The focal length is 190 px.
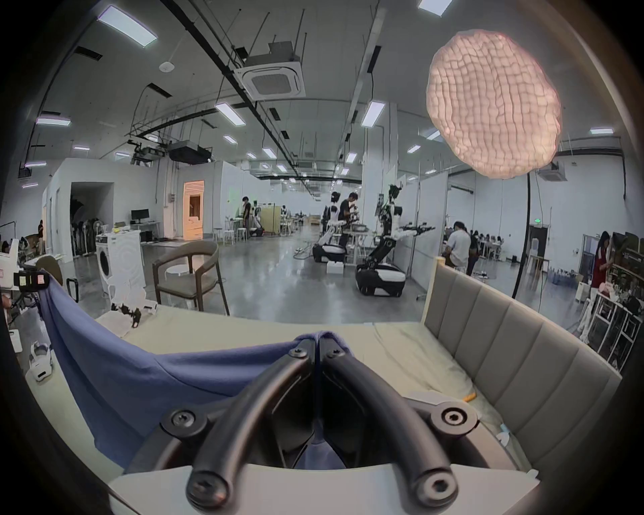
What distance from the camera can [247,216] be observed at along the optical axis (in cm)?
673.6

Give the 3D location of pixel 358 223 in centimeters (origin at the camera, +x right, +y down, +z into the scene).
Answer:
(79.1, -76.2, 409.9)

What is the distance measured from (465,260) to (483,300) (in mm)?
2648

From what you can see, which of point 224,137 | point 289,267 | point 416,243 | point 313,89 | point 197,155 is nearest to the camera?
point 416,243

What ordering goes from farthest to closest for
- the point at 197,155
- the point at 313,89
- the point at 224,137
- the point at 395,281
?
the point at 224,137, the point at 197,155, the point at 313,89, the point at 395,281

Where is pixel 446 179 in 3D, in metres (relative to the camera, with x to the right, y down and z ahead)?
(1.632, -1.025, 2.019)

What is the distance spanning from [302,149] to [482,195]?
815.9 cm

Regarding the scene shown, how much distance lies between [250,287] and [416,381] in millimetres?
2508

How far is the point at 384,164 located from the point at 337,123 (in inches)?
102.95

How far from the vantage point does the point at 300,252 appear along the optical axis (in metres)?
4.93

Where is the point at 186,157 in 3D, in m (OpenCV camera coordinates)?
(-4.888, -3.635, 5.112)

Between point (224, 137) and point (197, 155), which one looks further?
point (224, 137)

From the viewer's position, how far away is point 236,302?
2.11 meters

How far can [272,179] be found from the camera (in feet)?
23.66

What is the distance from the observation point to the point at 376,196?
5579mm

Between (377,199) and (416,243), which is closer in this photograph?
(416,243)

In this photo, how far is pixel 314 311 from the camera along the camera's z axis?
81.68 inches

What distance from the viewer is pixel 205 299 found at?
6.798 feet

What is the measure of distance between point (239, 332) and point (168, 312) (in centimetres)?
53.1

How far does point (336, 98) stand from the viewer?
464.6cm

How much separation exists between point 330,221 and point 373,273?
1.88 m

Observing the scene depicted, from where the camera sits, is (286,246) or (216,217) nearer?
(286,246)

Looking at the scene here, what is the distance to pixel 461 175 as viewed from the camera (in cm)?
643.5
